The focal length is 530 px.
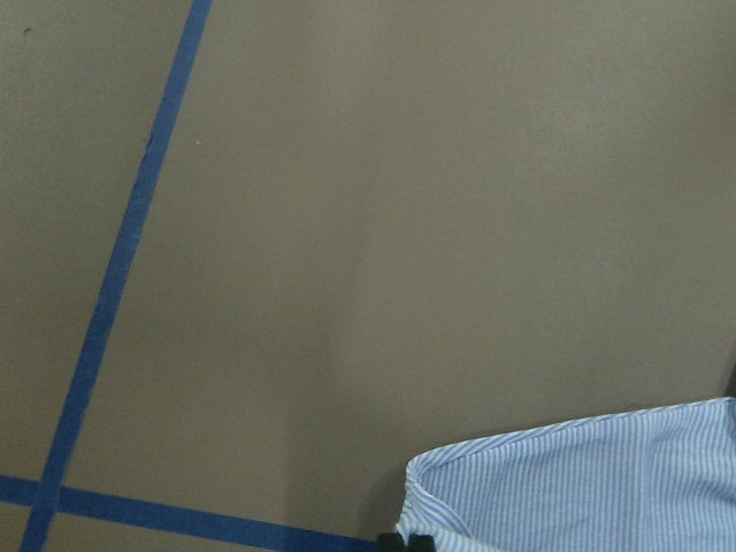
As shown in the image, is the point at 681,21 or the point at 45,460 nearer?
the point at 45,460

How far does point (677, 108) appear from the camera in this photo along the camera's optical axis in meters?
0.28

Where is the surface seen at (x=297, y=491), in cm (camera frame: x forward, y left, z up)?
(22.3, 3.0, -8.9)

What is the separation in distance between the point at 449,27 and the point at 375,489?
0.23 m

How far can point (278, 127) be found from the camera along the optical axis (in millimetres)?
263

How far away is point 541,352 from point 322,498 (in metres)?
0.12

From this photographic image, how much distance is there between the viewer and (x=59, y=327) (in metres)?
0.23

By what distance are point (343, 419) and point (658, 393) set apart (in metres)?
0.14

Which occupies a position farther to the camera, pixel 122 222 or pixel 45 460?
pixel 122 222

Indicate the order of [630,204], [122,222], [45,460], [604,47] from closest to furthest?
[45,460]
[122,222]
[630,204]
[604,47]

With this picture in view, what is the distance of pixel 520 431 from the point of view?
0.23m

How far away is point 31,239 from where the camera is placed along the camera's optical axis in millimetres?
240

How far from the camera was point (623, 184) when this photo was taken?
0.27 metres

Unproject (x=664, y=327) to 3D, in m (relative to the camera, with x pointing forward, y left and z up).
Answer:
(0.253, -0.140, -0.023)

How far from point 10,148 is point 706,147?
0.35 metres

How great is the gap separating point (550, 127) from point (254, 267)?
0.544ft

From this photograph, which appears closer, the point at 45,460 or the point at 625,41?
the point at 45,460

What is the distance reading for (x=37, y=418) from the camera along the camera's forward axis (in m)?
0.22

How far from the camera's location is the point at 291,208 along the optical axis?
0.25m

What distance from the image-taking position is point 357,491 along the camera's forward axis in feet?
0.74

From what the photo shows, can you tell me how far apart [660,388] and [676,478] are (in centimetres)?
3.9

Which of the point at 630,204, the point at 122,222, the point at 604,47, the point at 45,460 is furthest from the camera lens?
the point at 604,47

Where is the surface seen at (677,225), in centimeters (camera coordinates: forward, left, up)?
(26.7, -15.5, 2.7)
